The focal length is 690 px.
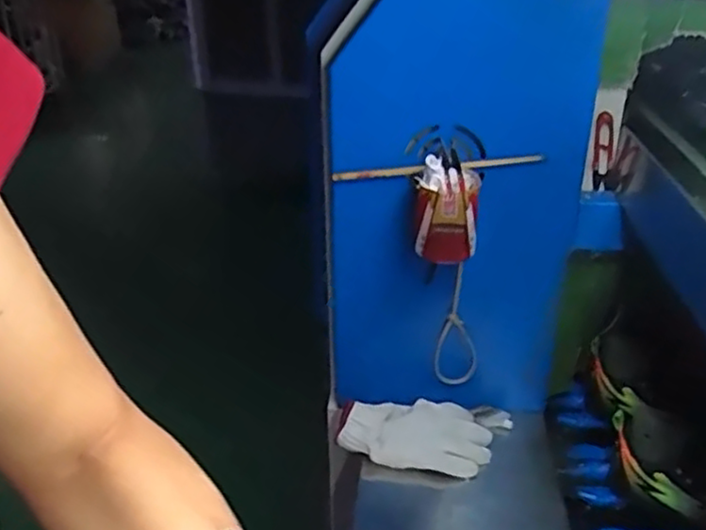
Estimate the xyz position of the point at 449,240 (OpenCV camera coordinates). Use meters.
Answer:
(0.102, -0.026, 0.722)

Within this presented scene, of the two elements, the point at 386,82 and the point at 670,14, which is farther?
the point at 386,82

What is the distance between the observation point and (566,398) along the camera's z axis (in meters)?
0.954

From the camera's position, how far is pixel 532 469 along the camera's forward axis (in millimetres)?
848

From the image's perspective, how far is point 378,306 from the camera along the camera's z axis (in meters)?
0.874

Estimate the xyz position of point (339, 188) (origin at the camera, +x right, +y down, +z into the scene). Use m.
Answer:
(-0.013, -0.087, 0.802)

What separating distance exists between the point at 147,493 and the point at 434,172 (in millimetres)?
460

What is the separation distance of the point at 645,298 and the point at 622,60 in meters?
0.295

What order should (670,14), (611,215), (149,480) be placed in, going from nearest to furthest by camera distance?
(149,480), (670,14), (611,215)

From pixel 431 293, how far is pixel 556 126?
0.245 metres

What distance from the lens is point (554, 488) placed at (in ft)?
2.728

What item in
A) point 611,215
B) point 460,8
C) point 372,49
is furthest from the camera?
point 372,49

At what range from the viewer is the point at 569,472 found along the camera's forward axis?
842 mm

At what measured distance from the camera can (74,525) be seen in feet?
1.148

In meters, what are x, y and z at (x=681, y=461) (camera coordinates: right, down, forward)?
(0.364, 0.218, 0.732)

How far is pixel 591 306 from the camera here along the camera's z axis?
2.827 feet

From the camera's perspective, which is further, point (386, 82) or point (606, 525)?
point (386, 82)

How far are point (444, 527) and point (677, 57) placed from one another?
67.5cm

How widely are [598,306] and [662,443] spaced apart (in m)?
0.193

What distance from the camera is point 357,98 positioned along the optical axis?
40.44 inches

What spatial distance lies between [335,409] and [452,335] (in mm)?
197

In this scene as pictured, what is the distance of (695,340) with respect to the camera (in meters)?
0.797

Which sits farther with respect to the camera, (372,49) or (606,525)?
(372,49)
